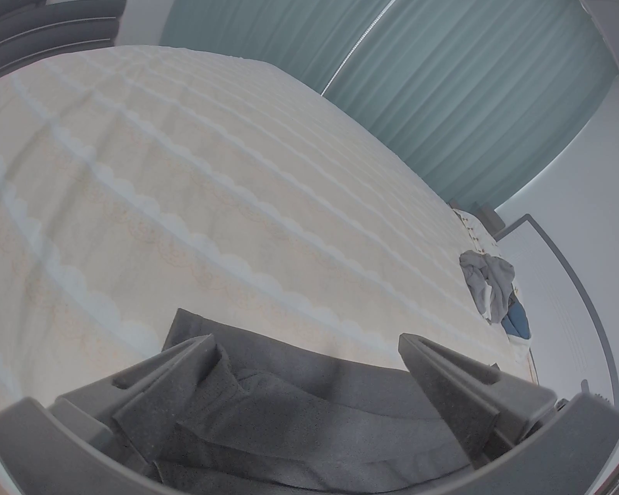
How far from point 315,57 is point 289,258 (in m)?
1.60

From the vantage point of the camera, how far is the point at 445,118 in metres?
1.10

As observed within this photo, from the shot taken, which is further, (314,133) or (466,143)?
(466,143)

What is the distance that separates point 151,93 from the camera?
0.624 ft

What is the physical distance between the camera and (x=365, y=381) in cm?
13.7

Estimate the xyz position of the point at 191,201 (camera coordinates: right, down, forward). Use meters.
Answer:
(-0.101, -0.039, 0.153)

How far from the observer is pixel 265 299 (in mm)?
146

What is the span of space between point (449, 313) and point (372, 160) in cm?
46.5

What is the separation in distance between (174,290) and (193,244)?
0.04m

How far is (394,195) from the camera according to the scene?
0.48 meters

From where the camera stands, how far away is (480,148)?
3.765 ft

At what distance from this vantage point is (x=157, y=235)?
4.78 inches

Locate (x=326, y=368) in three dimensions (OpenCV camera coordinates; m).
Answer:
(0.012, 0.087, 0.130)

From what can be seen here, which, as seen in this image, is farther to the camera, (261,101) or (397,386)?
(261,101)

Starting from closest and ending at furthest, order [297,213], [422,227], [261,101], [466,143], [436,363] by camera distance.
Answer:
[436,363], [297,213], [261,101], [422,227], [466,143]

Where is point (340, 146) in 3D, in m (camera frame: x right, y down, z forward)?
(0.077, -0.250, 0.460)

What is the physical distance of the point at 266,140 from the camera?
10.90 inches

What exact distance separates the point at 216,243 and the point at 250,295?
0.05 meters

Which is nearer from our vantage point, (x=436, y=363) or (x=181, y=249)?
(x=436, y=363)

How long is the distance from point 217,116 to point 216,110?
0.079 feet

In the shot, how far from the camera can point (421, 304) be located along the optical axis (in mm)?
268

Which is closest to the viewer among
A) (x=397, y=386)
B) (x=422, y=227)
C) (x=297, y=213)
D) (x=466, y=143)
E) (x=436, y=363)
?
(x=436, y=363)

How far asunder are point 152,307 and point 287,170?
22.4 centimetres
